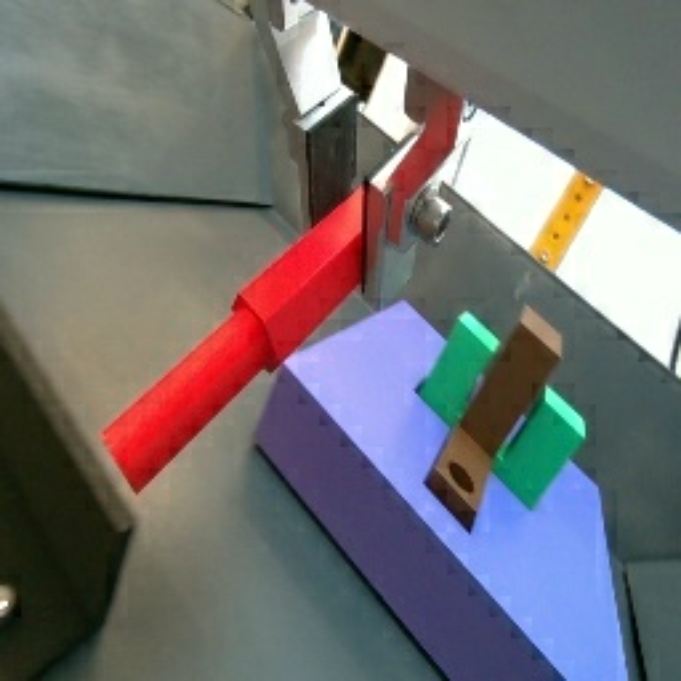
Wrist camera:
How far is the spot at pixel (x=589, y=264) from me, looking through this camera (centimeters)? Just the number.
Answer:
49.4
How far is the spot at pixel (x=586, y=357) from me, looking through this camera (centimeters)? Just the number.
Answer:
45.0
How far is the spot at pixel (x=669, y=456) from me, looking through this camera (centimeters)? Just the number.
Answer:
41.8
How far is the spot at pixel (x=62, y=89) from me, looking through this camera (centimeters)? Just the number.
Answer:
35.4
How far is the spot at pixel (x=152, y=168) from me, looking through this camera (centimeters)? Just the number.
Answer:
42.5
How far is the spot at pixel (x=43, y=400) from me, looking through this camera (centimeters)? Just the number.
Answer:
16.0
